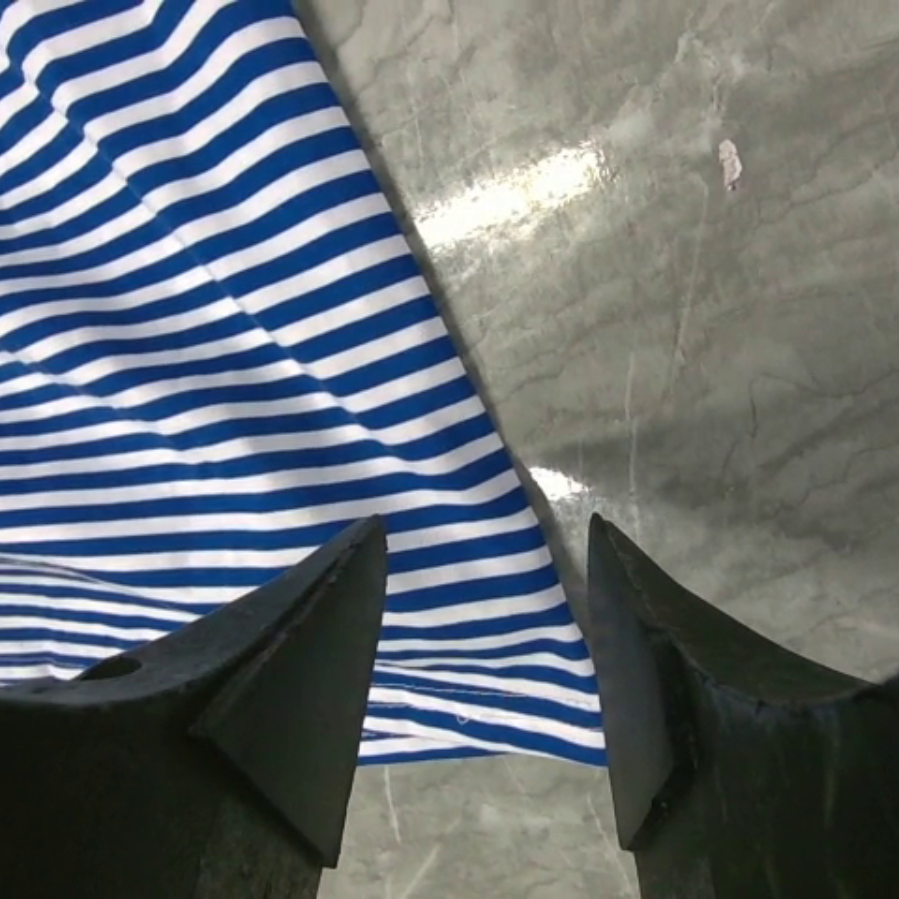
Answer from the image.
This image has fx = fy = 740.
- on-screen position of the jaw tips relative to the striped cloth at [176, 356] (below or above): Below.
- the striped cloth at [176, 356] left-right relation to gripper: Left.
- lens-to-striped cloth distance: 19 cm.
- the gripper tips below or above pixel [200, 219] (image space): Below.
